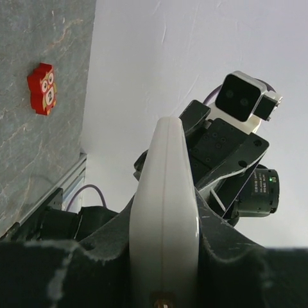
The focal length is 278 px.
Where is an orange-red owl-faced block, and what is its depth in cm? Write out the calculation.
Position in the image: (42, 88)
Edge pixels: (39, 63), (44, 114)
Span in the image = √((44 - 39)² + (114 - 63)²) = 51 px
Actual span ≈ 7.6 cm
Distance = focal length × actual span / span in the image = 278 × 7.6 / 51 = 41.4 cm
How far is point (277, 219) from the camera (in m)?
0.868
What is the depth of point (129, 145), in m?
0.801
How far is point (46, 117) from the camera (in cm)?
48.3
